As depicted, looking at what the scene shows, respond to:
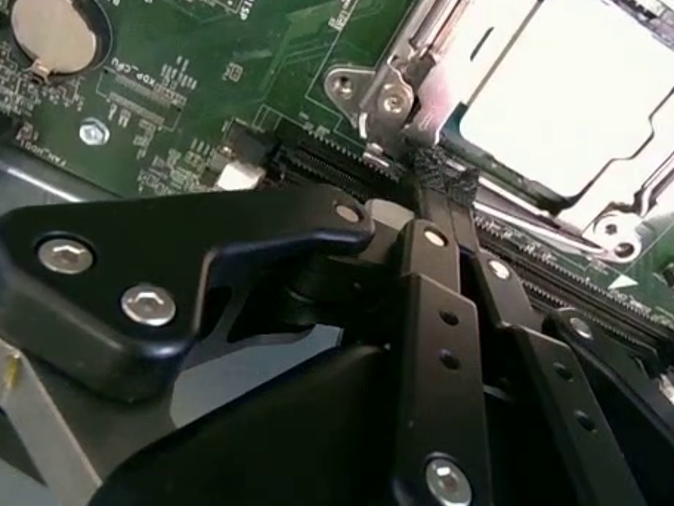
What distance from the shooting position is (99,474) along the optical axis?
0.064 m

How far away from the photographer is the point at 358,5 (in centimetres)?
13.6

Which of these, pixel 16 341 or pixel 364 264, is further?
pixel 364 264

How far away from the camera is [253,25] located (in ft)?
0.466

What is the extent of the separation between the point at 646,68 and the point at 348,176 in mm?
78

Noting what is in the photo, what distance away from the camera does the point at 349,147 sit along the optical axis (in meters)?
0.158

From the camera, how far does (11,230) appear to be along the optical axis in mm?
75

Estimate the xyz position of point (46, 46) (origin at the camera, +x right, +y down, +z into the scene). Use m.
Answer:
(-0.070, -0.050, 0.145)

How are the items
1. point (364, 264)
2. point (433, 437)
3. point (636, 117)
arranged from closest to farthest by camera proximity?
point (433, 437), point (364, 264), point (636, 117)

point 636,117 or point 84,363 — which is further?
point 636,117

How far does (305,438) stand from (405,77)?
9.7 centimetres

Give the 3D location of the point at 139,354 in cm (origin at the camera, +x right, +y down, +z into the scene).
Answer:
(-2.2, 1.1, 6.9)

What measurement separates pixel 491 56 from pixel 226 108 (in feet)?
0.226

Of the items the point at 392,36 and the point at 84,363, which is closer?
the point at 84,363

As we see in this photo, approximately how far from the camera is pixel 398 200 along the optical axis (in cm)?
15.7

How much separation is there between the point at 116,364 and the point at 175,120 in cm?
10.3

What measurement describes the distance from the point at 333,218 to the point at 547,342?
44 millimetres

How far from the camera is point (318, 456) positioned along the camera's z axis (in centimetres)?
6.9

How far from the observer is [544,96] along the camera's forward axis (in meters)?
0.135

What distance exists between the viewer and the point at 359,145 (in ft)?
0.514

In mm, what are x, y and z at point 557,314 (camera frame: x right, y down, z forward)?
(45, 12, 116)

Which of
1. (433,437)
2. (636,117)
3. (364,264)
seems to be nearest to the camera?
(433,437)

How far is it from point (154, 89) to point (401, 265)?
0.288 ft
